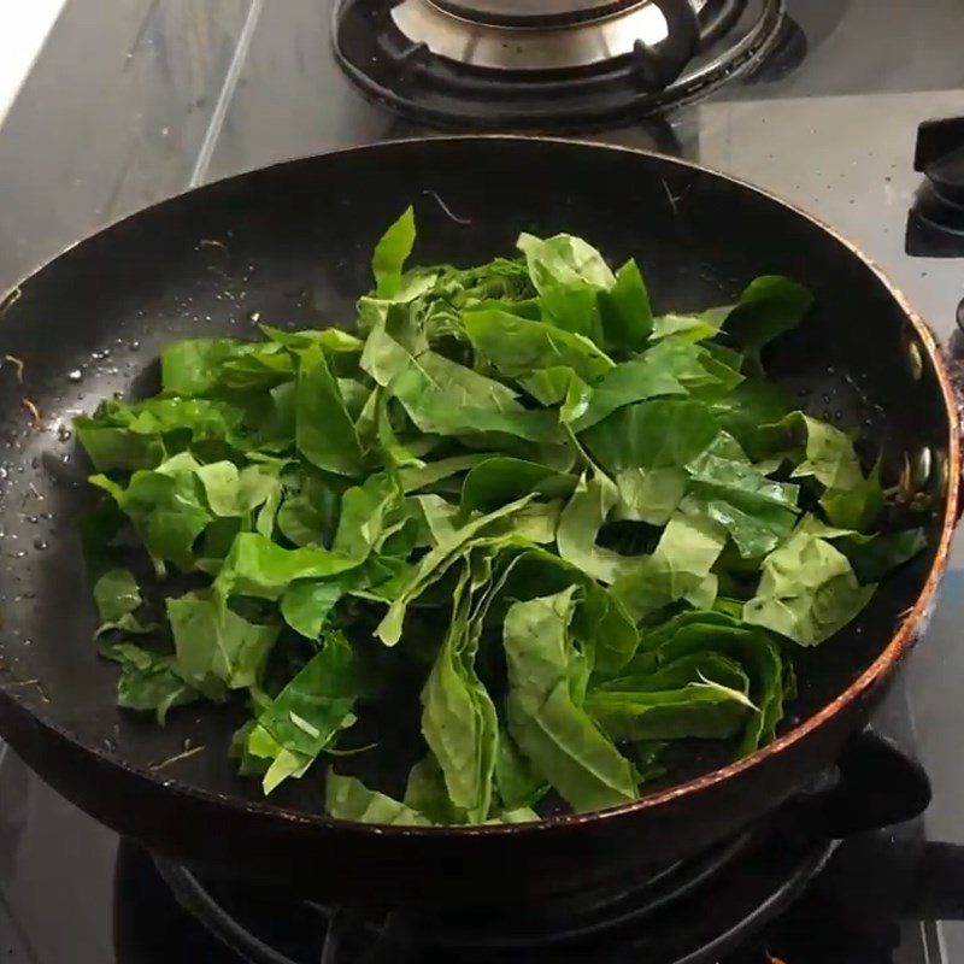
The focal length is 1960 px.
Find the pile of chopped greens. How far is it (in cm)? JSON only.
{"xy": [480, 535], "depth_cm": 49.5}
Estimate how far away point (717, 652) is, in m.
0.48
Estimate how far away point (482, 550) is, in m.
0.49
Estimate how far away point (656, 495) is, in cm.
51.1
